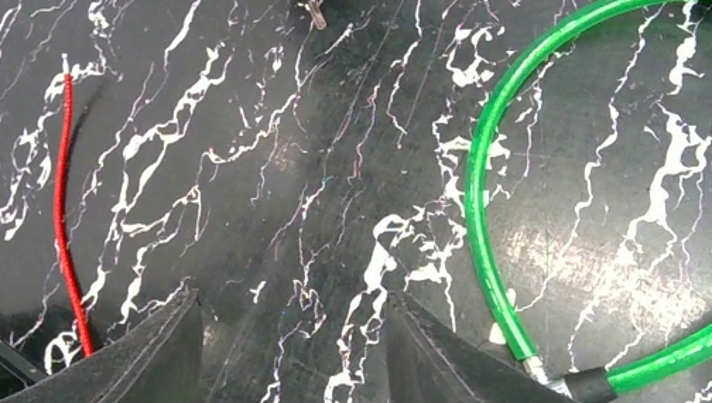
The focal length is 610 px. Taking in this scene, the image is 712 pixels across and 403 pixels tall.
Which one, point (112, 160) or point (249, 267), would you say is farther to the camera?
point (112, 160)

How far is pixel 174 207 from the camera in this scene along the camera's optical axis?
44.3 cm

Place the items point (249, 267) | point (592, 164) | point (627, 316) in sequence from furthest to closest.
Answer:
point (249, 267), point (592, 164), point (627, 316)

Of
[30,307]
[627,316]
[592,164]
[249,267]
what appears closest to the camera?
[627,316]

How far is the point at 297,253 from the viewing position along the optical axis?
1.333ft

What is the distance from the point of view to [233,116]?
0.45 meters

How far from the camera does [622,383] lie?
313 mm

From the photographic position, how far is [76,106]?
493 millimetres

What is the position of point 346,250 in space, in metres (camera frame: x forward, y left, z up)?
(0.397, 0.007, -0.032)

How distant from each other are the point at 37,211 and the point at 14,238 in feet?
0.10

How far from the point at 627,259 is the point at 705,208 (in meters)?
0.05

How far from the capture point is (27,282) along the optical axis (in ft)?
1.53

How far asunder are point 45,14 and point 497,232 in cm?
43.4

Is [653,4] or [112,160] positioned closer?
[653,4]

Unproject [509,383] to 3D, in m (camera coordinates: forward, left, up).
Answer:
(0.092, -0.022, -0.027)

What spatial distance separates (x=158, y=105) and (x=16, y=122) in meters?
0.15

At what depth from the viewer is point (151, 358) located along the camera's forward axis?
0.10 m

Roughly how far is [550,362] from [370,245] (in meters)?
0.12

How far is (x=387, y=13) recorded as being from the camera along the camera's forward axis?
0.43 meters

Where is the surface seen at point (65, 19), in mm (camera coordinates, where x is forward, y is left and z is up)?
(520, 255, 160)

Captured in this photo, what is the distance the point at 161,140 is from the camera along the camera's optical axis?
460 mm

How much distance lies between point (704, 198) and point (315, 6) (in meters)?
0.27

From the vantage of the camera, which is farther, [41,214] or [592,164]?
[41,214]
